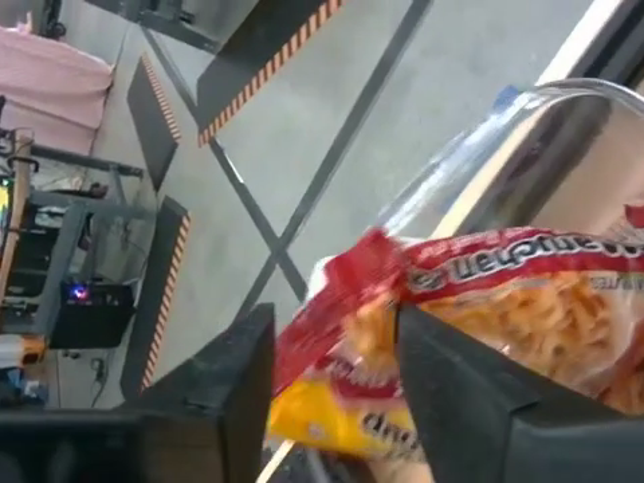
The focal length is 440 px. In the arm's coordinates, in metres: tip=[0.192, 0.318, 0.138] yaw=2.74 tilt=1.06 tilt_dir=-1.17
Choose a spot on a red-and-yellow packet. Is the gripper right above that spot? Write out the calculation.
Red-and-yellow packet: at (507, 309)
Going straight down, the gripper lands at: (372, 324)
Offset right in the picture ~ 0.020 m
Offset up in the picture ~ 0.005 m
Picture right, in the arm's axes = (cos(yaw), sin(yaw)) = (cos(2.74), sin(2.74)) = (-0.920, 0.391)
Picture up, in the arm's axes = (-sin(yaw), cos(yaw)) = (-0.391, -0.920)
Move = offset right * picture right + offset up * picture up = 0.020 * (-0.920, 0.391) + 0.005 * (-0.391, -0.920) = (-0.020, 0.003) m
Target = tip + move = (0.192, 0.318) + (-0.020, 0.003) = (0.172, 0.321) m
Distance to move = sqrt((-0.020)**2 + 0.003**2) = 0.02022 m
Lined up (within 0.02 m)? 0.02022 >= 0.02, so no
